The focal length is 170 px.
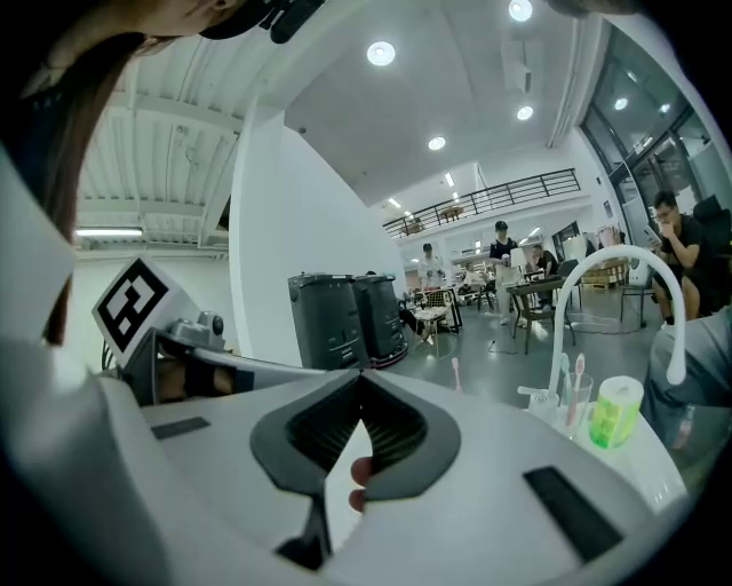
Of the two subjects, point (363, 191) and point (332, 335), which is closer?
point (332, 335)

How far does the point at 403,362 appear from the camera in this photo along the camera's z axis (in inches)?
73.02

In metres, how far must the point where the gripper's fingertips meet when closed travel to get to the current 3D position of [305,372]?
0.039

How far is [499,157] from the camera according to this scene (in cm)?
402.6

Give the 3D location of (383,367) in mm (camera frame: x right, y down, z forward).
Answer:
(205, 863, 1776)

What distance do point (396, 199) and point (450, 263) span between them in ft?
11.530

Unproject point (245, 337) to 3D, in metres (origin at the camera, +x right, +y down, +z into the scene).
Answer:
(-0.531, 0.215, 0.664)

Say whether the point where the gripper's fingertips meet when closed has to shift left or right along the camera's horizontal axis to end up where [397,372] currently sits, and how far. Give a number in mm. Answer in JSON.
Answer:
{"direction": "right", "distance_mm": 337}

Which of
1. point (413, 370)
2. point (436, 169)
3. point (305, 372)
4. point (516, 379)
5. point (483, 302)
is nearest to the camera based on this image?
point (305, 372)

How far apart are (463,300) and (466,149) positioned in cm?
492.9

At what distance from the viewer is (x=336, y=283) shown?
1.335 meters

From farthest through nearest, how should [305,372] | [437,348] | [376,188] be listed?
[376,188] → [437,348] → [305,372]

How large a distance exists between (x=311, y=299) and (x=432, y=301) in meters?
1.845

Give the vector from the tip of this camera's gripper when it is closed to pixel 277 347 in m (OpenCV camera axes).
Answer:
(-0.407, 0.224, 0.637)

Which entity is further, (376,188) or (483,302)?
(376,188)

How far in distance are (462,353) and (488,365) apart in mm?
424

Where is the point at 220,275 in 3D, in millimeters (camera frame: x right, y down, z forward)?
(-3375, -314, 3335)

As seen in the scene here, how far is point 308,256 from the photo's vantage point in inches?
74.74

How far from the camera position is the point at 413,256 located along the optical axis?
6.304 meters

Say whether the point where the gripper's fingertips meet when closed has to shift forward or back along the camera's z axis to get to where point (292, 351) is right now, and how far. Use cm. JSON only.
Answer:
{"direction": "forward", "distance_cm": 69.7}

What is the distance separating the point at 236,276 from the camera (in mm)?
693

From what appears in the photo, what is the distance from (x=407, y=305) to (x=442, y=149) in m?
5.203

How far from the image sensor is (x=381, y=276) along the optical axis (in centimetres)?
191.7

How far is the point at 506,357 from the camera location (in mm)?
1365

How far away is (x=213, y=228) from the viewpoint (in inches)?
89.11

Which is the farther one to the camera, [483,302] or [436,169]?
[436,169]

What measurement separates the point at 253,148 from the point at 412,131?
5.333 meters
